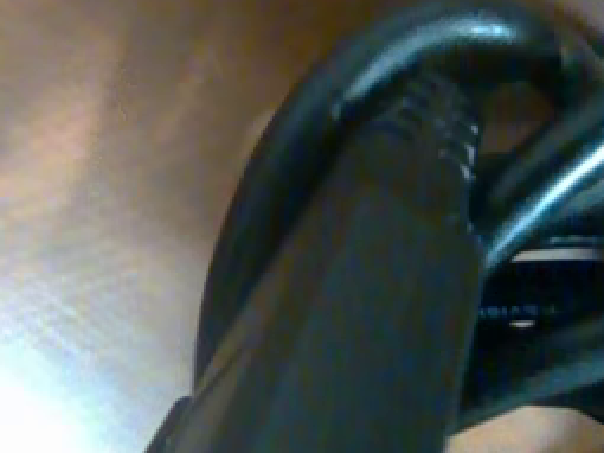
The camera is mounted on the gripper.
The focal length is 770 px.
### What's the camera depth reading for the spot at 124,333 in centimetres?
The spot at 124,333 sits about 9.8 centimeters away.

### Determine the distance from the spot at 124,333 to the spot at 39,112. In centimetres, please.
Around 3.0 centimeters, point to point.

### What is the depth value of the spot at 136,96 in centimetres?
Estimated at 8.8 centimeters.

